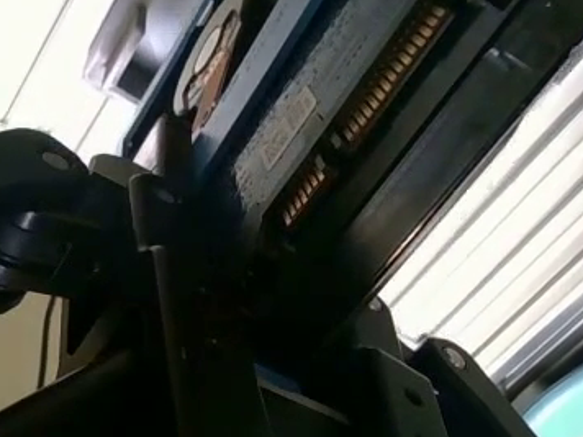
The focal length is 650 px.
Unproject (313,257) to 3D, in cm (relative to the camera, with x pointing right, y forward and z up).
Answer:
(0.3, 10.4, -0.6)

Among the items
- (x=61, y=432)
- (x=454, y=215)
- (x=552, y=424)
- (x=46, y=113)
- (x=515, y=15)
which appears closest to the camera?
(x=61, y=432)

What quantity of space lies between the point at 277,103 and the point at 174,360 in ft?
0.195

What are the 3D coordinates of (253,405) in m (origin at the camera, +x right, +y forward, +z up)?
(-0.005, 0.075, -0.022)

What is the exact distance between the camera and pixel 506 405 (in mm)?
114

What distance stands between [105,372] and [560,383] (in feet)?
1.371

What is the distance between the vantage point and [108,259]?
103mm

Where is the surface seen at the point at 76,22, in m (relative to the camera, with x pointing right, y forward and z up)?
(-0.104, 0.300, 0.095)

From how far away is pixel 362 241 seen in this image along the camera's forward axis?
102 millimetres

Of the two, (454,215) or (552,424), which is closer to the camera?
(454,215)

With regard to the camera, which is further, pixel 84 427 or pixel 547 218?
pixel 547 218

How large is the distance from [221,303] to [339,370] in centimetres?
2.6

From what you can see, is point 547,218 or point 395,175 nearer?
point 395,175

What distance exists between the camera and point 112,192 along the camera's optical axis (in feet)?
0.353

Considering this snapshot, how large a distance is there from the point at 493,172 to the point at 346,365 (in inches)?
12.00

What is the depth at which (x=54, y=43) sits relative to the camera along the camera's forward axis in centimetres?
30.3

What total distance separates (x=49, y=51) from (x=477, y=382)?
0.871 ft

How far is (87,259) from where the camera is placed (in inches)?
3.96

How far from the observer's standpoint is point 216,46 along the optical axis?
0.531 feet

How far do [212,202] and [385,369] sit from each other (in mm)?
46

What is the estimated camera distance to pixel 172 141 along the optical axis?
0.145 metres

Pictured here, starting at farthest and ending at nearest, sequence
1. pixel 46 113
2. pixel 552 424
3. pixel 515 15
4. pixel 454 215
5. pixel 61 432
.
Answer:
1. pixel 552 424
2. pixel 454 215
3. pixel 46 113
4. pixel 515 15
5. pixel 61 432

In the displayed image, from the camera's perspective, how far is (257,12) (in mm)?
153
